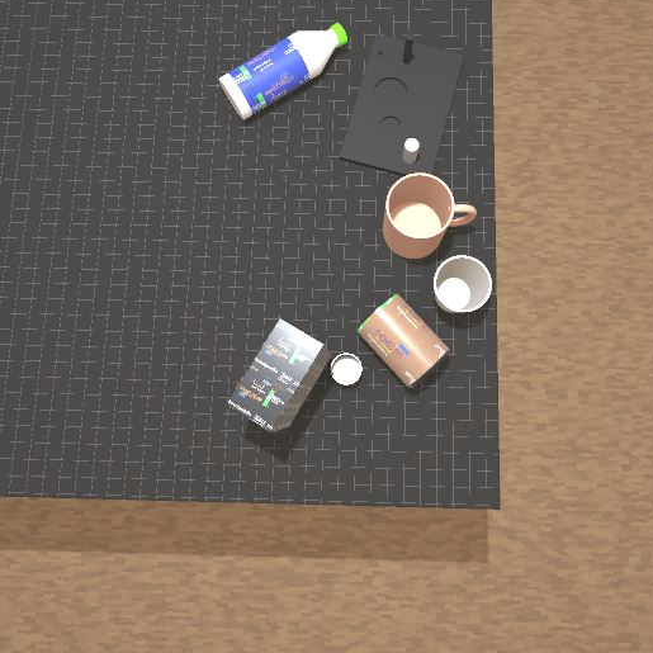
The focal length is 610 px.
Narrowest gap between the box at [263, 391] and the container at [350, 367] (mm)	7 millimetres
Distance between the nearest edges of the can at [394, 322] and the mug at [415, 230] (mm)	61 millimetres
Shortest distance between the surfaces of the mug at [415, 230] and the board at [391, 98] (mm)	31 millimetres
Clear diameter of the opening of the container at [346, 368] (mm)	39 millimetres
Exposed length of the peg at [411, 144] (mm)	42 millimetres
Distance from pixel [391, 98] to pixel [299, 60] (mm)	145 millimetres
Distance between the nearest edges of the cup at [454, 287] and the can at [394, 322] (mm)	32 millimetres
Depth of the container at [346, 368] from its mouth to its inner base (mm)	25 millimetres
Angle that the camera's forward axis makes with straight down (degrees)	8 deg
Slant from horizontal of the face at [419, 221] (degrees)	0 deg
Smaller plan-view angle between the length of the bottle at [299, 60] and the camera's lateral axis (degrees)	33 deg
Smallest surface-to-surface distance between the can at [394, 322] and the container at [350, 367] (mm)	24 millimetres
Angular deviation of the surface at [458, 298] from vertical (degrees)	89 deg
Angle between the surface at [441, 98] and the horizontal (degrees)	0 deg
